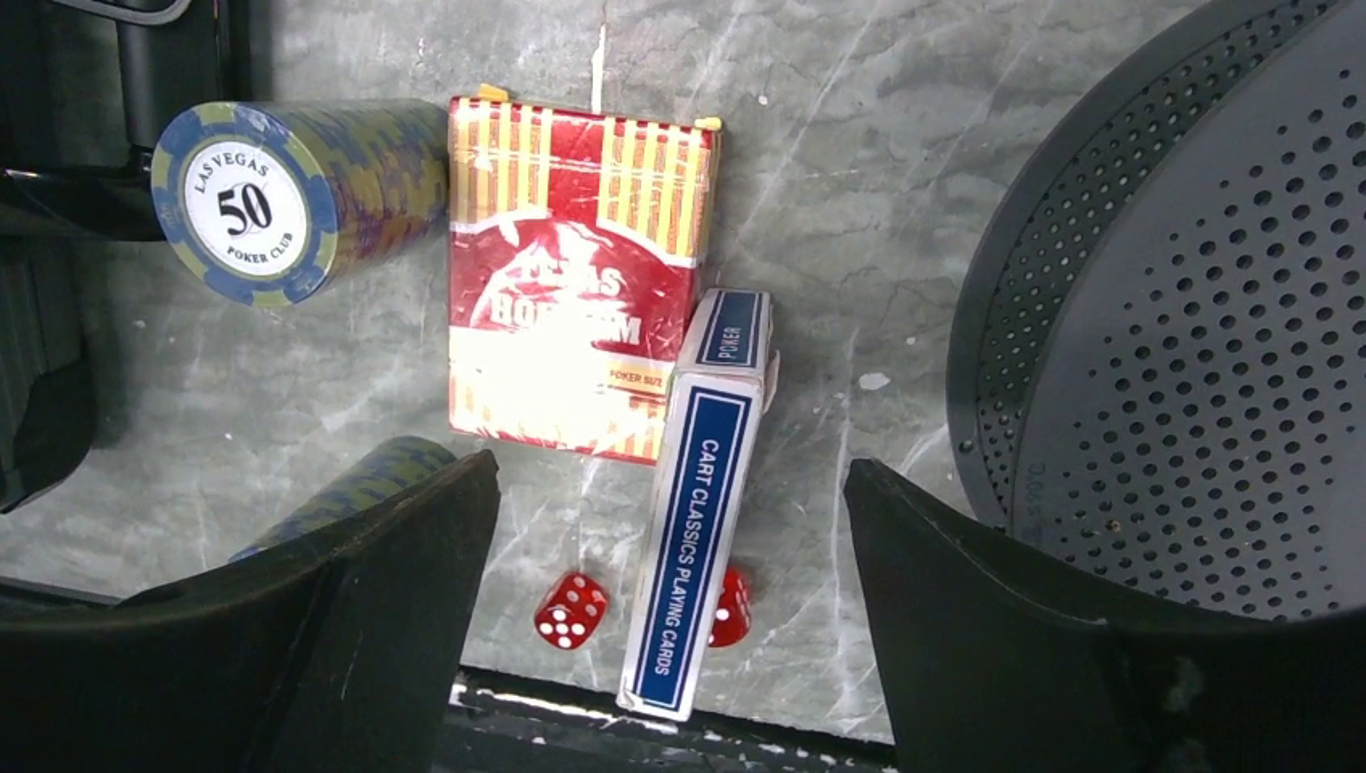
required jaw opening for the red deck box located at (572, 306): 6.5 cm.
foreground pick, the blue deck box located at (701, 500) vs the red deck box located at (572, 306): The blue deck box.
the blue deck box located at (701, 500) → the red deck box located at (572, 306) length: 6.6 cm.
